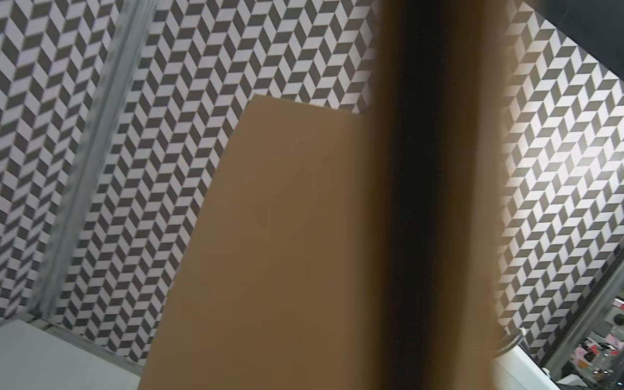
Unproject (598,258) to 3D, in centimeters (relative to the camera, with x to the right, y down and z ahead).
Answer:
(58.0, 11.6, 61.9)

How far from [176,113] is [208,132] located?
2.50 inches

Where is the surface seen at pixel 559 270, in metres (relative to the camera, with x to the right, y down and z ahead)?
(0.504, 0.142, 0.630)

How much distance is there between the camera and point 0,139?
1.787 feet

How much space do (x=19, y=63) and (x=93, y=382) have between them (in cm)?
47.7

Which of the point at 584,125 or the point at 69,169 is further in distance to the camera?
the point at 69,169

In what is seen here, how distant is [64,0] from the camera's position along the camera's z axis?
0.555 meters

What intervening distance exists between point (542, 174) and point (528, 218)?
0.268 ft

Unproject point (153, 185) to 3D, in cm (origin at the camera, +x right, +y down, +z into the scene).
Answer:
(-29.5, -0.8, 70.0)

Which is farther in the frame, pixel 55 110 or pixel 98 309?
pixel 98 309

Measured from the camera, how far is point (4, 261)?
629mm

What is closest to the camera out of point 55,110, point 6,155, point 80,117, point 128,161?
point 6,155

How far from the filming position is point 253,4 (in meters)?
0.659

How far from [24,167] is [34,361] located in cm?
30.4

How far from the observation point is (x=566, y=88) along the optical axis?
1.984 feet

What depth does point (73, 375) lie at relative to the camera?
2.005ft

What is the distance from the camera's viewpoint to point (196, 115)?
2.241 feet

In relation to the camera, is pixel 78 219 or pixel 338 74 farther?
pixel 78 219

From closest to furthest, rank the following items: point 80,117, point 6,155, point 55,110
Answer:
1. point 6,155
2. point 55,110
3. point 80,117

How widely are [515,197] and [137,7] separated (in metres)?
0.729

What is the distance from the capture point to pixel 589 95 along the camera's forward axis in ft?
1.972

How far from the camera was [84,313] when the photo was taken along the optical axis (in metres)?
0.738

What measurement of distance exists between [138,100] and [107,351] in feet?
1.535
